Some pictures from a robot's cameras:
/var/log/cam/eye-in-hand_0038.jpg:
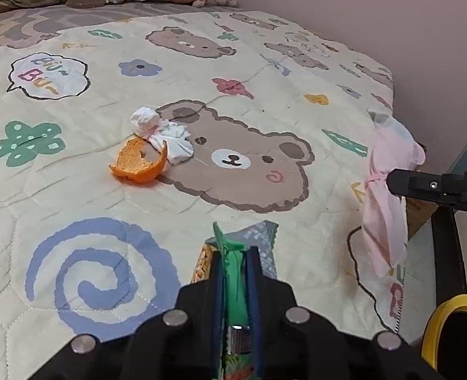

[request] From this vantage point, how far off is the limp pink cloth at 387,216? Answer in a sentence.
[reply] The distance between the lens and the limp pink cloth at 387,216 is 18.7cm.
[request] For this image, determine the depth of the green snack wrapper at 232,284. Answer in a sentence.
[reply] From the lens, the green snack wrapper at 232,284 is about 10.4cm away.
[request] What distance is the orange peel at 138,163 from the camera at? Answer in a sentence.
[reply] From the lens, the orange peel at 138,163 is about 29.1cm away.
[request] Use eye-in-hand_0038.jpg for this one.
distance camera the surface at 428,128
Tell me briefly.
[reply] The surface at 428,128 sits 146.5cm from the camera.
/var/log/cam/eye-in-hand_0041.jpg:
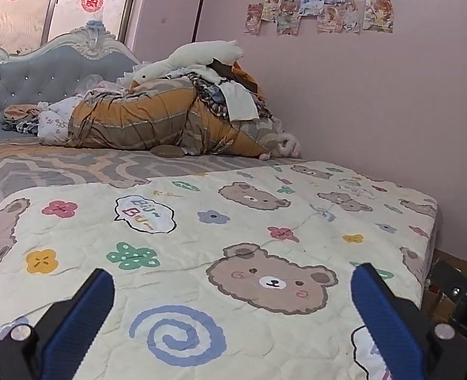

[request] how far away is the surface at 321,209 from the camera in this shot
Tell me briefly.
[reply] The surface at 321,209 appears at a camera distance of 97.0cm.
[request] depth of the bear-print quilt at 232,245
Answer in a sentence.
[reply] Along the camera's viewing axis, the bear-print quilt at 232,245 is 61.4cm out.
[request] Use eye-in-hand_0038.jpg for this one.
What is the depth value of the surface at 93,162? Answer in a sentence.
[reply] The distance from the camera to the surface at 93,162 is 28.8cm.
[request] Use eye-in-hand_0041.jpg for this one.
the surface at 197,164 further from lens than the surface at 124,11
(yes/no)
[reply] No.
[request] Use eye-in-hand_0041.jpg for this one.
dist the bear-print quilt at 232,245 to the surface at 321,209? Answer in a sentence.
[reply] distance from the bear-print quilt at 232,245 to the surface at 321,209 is roughly 46.7cm
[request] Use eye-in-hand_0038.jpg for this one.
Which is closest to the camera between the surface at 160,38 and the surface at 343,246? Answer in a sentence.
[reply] Looking at the surface at 160,38 and the surface at 343,246, the camera sits closer to the surface at 343,246.
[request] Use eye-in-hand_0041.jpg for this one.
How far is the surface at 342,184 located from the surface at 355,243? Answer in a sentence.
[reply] The distance of the surface at 342,184 from the surface at 355,243 is about 74.6cm.
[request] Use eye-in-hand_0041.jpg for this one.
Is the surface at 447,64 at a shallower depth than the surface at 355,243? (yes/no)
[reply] No.
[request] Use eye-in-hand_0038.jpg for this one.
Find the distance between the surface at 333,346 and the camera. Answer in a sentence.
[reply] The picture puts the surface at 333,346 at a depth of 6.2cm.
